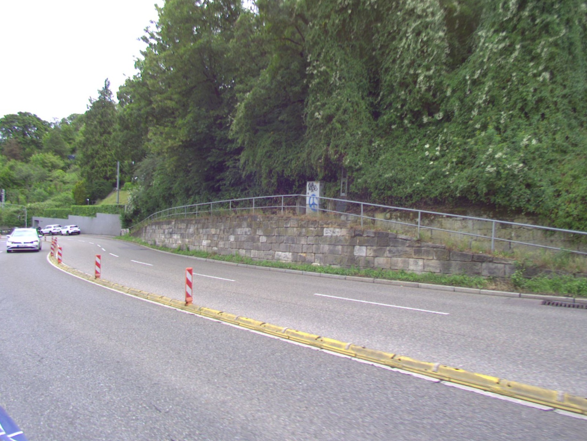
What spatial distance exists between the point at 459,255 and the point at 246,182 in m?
12.2

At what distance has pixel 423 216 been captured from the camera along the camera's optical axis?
12.3 meters

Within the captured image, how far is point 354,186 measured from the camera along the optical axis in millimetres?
14183

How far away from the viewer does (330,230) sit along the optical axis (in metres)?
13.0

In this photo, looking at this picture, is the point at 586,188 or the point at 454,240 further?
the point at 454,240

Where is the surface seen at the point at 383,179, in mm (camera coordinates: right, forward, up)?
(3176, 13240, 1412)

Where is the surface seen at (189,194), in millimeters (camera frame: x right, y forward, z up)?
(-7628, 26559, 1870)

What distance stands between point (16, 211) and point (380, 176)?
262 ft

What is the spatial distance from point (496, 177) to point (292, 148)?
28.2ft

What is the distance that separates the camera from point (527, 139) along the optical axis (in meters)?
10.7

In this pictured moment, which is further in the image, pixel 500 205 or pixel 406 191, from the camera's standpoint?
pixel 406 191

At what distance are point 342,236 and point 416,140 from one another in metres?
4.42

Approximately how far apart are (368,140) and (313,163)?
2.81m

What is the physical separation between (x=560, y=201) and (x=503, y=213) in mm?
1336

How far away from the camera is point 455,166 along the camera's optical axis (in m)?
11.9

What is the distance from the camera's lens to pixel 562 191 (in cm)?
1012

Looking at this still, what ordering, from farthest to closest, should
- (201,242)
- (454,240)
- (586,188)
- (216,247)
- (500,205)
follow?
(201,242) → (216,247) → (454,240) → (500,205) → (586,188)

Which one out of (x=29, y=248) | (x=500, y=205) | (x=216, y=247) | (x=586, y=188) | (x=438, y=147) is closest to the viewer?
(x=586, y=188)

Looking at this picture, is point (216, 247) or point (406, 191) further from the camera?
point (216, 247)

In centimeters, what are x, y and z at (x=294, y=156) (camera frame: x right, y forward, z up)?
(4, 1622, 277)

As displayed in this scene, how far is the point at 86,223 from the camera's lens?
58.1m

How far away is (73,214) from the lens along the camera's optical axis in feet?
203

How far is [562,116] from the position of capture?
10.8m
